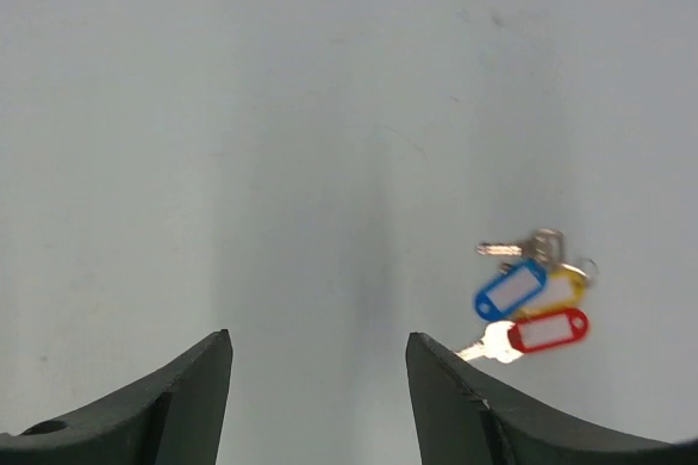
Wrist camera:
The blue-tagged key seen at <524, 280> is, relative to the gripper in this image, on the right.
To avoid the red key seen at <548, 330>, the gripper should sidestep left.
